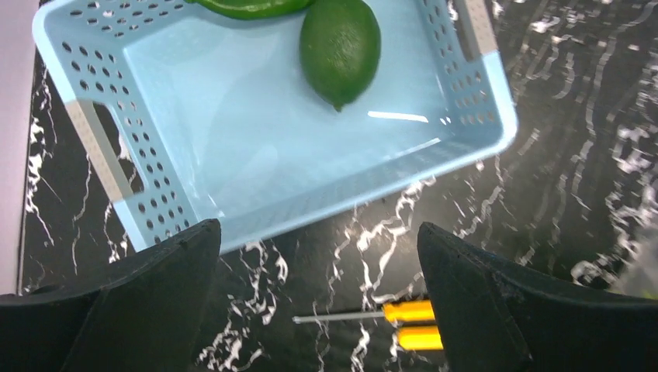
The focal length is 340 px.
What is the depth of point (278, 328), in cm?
35.6
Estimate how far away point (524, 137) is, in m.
0.308
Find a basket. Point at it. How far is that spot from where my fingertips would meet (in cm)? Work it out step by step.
Where the fingertips would meet: at (317, 229), depth ≈ 14.9 cm
Basket: at (250, 156), depth ≈ 32.2 cm
Forward = object depth - fingertip depth = 32.2 - 14.9 = 17.3 cm
Right of the fingertips ≈ -6.7 cm
Down from the fingertips ≈ -4.9 cm
Straight-line distance = sqrt(forward^2 + right^2 + down^2) = sqrt(17.3^2 + (-6.7)^2 + (-4.9)^2) = 19.2 cm
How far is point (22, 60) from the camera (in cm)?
32.3
